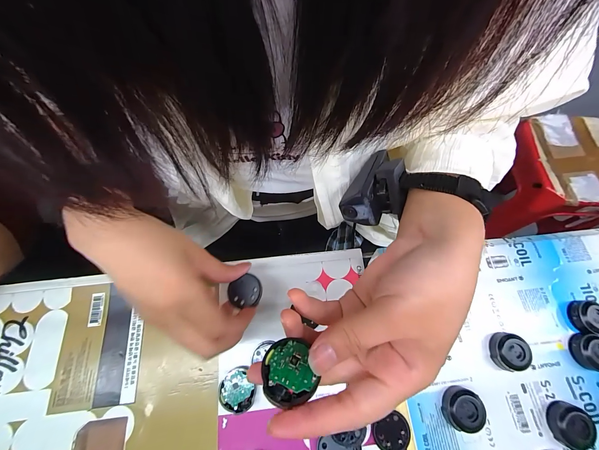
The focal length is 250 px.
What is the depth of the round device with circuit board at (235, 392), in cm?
20.8
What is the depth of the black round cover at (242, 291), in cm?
21.0
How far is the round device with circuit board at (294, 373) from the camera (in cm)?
12.6
